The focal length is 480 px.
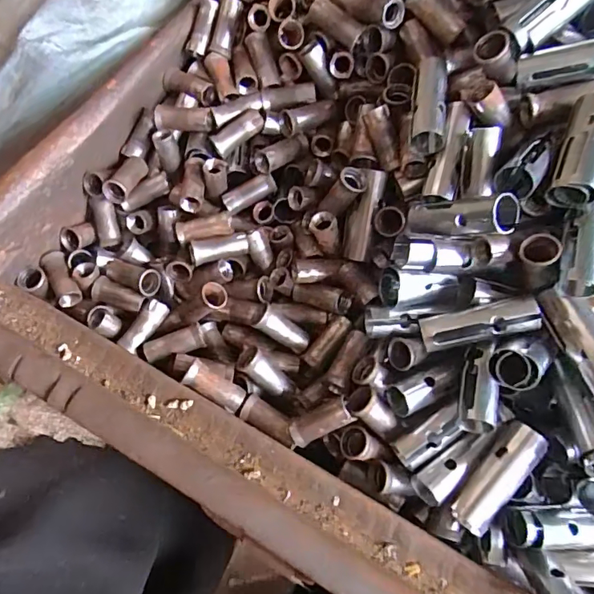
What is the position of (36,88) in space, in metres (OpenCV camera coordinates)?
(-0.126, -0.100, 0.226)

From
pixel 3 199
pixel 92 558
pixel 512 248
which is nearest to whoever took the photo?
pixel 512 248

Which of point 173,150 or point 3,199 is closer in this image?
point 3,199

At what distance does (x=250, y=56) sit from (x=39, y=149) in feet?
0.338

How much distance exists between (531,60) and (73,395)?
192mm

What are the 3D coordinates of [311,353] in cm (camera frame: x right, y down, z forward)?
(0.6, 2.3, 19.5)

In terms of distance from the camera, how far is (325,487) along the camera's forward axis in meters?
0.163

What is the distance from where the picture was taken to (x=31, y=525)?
20.0 cm

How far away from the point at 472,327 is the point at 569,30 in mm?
112

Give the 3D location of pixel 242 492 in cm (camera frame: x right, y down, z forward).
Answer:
(-1.7, 6.0, 14.6)

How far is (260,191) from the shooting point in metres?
0.215

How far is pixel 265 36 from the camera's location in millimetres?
218

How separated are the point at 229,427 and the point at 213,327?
0.173 ft

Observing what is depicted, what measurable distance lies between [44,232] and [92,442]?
0.338 ft

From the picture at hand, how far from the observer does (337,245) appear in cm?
20.3

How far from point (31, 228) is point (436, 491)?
18.7cm

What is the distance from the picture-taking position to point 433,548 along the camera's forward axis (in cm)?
15.6

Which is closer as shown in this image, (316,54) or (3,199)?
(3,199)

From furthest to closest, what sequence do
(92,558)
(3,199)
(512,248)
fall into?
(92,558), (3,199), (512,248)

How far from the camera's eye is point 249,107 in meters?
0.217

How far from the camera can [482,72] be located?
0.179m

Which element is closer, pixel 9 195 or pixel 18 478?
pixel 9 195

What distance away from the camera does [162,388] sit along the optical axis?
177 millimetres
